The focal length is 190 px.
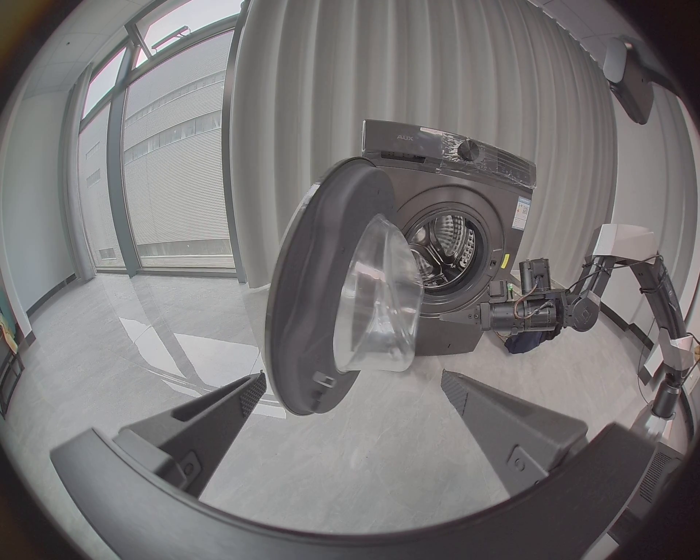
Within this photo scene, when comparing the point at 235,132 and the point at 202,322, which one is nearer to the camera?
the point at 235,132

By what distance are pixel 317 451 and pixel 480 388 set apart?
23.95 inches

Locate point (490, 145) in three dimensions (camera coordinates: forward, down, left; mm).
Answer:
(405, -397, -414)

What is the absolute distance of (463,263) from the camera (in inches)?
27.24

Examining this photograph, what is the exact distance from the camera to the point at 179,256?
1.355m

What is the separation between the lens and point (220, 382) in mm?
602

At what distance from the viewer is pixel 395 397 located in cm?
61.3

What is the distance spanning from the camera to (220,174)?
40.32 inches

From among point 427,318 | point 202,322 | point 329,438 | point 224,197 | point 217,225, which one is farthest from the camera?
point 217,225

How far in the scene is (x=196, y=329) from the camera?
33.04 inches

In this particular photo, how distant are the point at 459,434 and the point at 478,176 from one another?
817 mm

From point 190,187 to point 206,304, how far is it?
0.877 metres

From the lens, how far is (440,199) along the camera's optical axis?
0.494m

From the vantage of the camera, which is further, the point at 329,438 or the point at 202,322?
the point at 202,322

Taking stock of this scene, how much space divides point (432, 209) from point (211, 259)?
5.471ft

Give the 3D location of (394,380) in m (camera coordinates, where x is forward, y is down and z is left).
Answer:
(0.685, 0.396, -0.177)

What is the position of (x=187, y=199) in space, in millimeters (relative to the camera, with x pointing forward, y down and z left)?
(1104, -607, 1231)

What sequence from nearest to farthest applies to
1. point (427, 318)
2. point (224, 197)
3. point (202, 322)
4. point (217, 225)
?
point (427, 318)
point (202, 322)
point (224, 197)
point (217, 225)

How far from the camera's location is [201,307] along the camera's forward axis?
3.331ft

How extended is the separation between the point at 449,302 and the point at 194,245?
1.842 metres

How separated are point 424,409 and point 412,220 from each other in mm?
642

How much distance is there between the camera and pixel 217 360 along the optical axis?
0.693m
